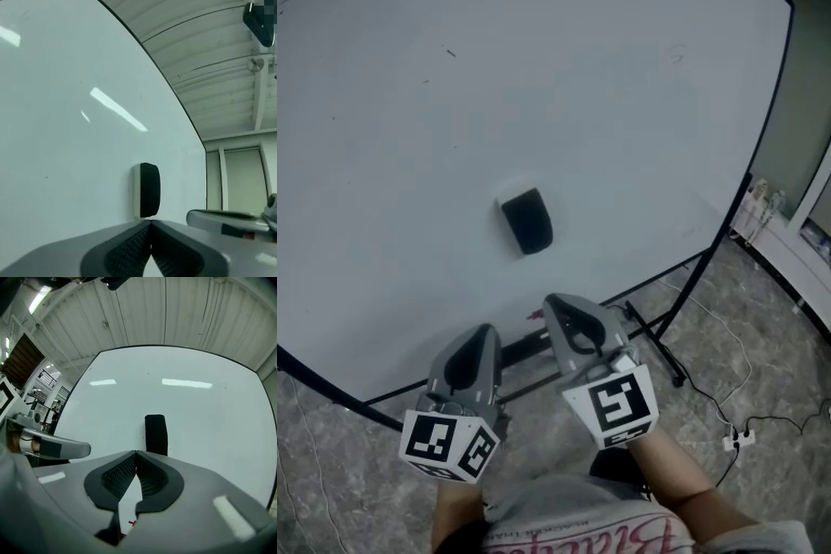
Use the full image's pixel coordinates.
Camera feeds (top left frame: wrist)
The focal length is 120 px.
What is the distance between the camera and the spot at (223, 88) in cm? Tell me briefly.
Estimated at 141cm.
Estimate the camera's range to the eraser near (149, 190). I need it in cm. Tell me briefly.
About 24cm.
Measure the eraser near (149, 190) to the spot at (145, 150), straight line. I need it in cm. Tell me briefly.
My estimate is 10cm.
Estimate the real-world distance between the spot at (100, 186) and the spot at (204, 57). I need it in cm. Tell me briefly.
Straight line: 168cm.
